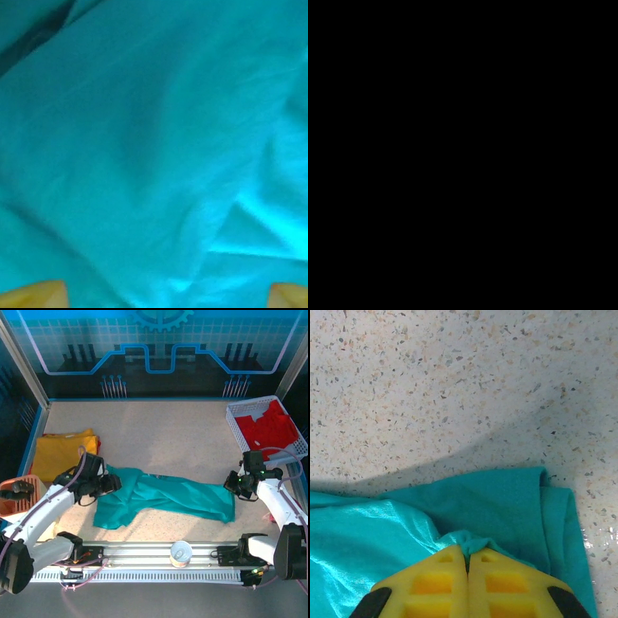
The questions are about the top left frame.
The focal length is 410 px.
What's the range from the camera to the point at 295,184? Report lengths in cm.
19.7 centimetres, roughly.
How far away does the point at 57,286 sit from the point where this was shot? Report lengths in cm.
Roughly 8.7 centimetres.
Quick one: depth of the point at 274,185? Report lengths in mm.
Roughly 195 millimetres.
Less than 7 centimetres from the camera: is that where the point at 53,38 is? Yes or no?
no
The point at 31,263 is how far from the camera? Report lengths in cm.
I'd estimate 15.4 centimetres.
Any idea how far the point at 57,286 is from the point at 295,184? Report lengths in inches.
Looks like 5.6 inches.
